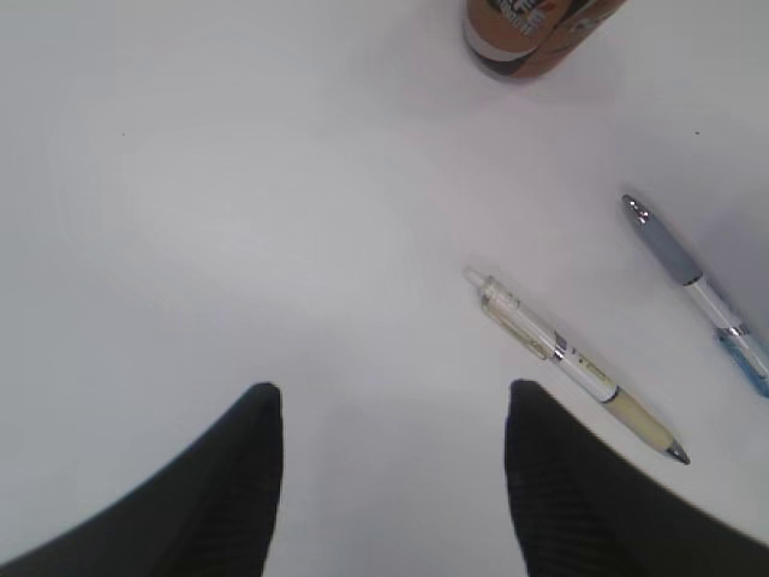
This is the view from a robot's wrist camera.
> From the blue pen at column 703, row 290, in which camera directions and by how much does the yellow pen at column 577, row 374 lie? Left/right, up/down, forward/back please. Use millimeters. A rough figure will do.
left: 68, then down: 41, then back: 14
> is the coffee bottle at column 535, row 29 down or up from the blue pen at column 703, row 290 in the photo? one word answer
up
> Judging by the picture, is the gripper right of the coffee bottle at column 535, row 29 or left of it?
left
> would the gripper's fingertips end up beyond the coffee bottle at column 535, row 29 after going 70 mm forward? Reply YES or NO.
NO.
